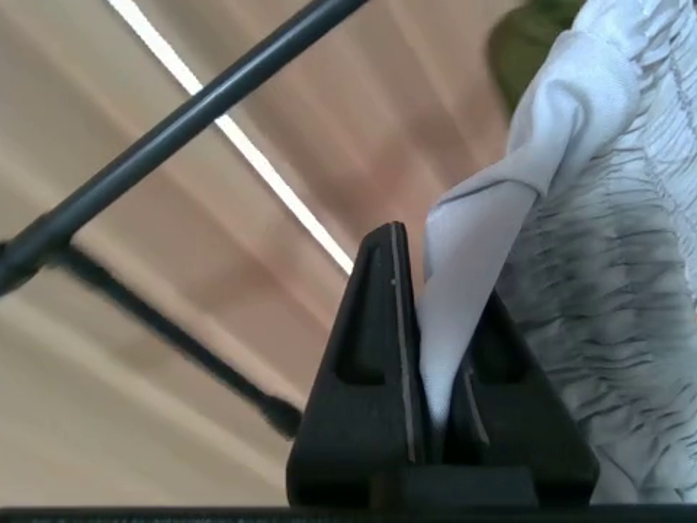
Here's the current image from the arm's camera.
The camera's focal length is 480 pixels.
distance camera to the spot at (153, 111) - 0.56 m
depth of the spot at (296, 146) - 0.63 m
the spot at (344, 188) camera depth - 0.68 m
